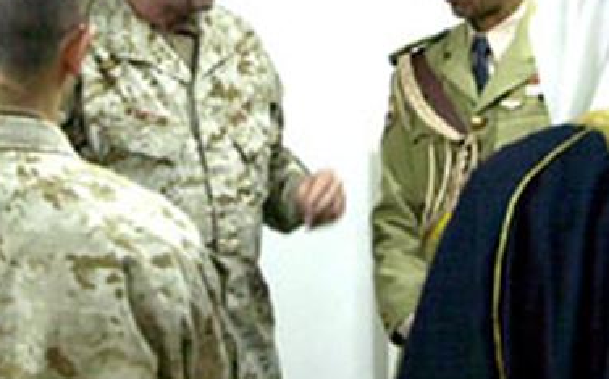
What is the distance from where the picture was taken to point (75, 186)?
1.69 metres

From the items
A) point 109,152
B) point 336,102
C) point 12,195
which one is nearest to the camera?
point 12,195

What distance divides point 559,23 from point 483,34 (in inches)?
61.2

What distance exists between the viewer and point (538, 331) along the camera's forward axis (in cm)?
163

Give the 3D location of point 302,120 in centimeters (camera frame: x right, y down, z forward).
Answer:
(0, -19, 416)

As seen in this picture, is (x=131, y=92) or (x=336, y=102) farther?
(x=336, y=102)

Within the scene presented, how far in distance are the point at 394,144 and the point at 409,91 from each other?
0.12m

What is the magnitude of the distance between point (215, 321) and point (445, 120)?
4.94 ft

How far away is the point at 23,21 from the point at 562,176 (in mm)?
630

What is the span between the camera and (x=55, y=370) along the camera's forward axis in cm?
167

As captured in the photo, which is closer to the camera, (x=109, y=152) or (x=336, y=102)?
(x=109, y=152)

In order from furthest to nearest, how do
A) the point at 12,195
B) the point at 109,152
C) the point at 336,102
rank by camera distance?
the point at 336,102, the point at 109,152, the point at 12,195

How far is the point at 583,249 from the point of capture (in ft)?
5.23

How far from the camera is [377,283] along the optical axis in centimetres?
323

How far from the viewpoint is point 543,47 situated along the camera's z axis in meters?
1.78

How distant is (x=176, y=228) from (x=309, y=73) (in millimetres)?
2422

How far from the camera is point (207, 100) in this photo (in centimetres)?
323

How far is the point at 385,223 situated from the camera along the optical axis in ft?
10.6

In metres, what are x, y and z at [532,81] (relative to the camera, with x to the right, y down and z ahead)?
(0.47, -0.22, 3.09)

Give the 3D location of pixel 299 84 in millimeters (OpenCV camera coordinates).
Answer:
(-14, -290, 4142)

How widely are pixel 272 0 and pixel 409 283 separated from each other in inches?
47.2

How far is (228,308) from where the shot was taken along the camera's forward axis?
10.6 feet

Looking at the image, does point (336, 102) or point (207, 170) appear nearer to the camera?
point (207, 170)
